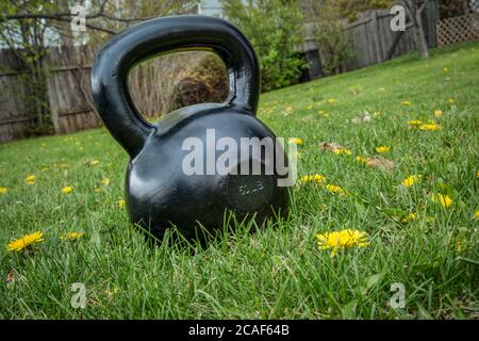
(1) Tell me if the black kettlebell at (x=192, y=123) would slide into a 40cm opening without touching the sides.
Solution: yes
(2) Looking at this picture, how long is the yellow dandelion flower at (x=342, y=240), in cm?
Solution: 5.3cm
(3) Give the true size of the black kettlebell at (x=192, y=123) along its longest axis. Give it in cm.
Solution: 26.1cm
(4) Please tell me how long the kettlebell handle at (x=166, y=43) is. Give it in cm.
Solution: 19.8cm
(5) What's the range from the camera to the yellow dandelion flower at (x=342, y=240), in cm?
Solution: 67.3cm
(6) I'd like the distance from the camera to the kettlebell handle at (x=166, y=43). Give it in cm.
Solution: 77.9cm
